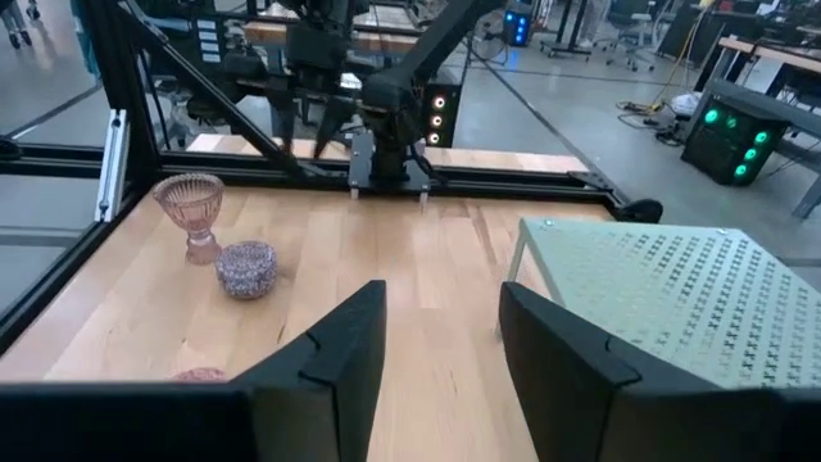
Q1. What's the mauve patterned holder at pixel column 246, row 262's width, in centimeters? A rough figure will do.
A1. I'd say 6 cm.

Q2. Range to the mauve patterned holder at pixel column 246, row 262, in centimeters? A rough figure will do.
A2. About 43 cm.

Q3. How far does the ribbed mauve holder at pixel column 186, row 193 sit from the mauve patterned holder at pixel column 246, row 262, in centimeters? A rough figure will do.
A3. Just about 11 cm.

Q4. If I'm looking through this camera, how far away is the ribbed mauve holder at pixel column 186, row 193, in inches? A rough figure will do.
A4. Looks like 18 in.

